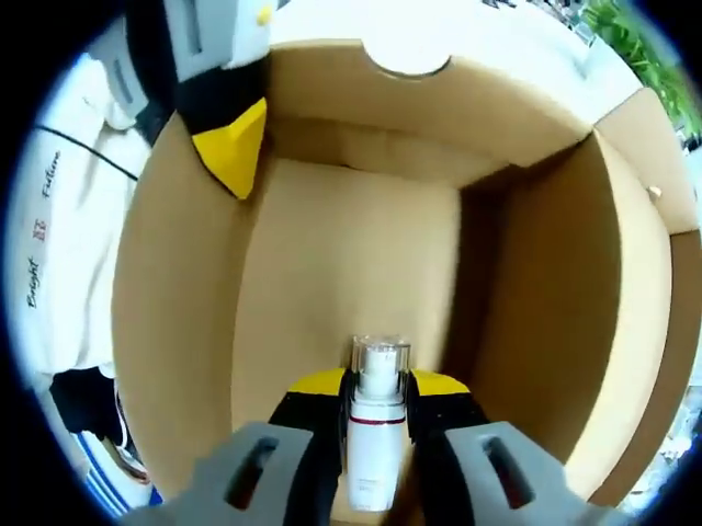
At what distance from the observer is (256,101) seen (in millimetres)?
61

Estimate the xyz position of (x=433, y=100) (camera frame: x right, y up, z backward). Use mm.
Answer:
(23, 61, -66)

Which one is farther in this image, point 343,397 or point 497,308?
point 497,308

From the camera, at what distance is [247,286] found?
12.7 centimetres

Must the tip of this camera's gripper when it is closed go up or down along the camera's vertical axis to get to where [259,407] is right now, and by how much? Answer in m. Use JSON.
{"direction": "down", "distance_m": 0.037}

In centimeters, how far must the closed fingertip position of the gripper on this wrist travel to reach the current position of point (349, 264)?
6.1

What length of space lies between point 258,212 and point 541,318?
0.163 m

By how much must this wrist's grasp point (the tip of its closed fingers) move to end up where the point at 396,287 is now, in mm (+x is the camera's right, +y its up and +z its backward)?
(4, 44, -1)

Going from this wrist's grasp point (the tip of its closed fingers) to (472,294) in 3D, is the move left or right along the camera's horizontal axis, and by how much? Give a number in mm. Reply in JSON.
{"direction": "right", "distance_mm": 50}

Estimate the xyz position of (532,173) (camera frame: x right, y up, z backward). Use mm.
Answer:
(82, 47, -88)

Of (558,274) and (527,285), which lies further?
(527,285)

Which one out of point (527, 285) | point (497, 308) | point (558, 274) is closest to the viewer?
point (558, 274)

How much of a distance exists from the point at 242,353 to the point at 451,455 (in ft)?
0.422

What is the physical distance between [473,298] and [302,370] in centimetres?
11.0

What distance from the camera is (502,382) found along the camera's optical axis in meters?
0.091

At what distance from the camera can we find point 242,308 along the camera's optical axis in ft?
0.410

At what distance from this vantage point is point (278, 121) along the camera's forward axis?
9.0 centimetres

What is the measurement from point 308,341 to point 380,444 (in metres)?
0.069

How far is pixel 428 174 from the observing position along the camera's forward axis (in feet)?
0.410

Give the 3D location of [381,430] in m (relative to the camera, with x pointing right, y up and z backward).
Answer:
(0.005, -0.077, -0.089)

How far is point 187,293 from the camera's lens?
0.080 m

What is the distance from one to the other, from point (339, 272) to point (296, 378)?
0.069m

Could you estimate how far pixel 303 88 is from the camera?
6.8 cm

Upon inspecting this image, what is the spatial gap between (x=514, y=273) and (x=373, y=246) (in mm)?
80

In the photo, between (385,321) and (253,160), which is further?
(385,321)

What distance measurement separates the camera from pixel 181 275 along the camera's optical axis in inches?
2.95

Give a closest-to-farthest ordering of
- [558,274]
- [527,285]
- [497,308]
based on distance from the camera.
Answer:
[558,274] → [527,285] → [497,308]
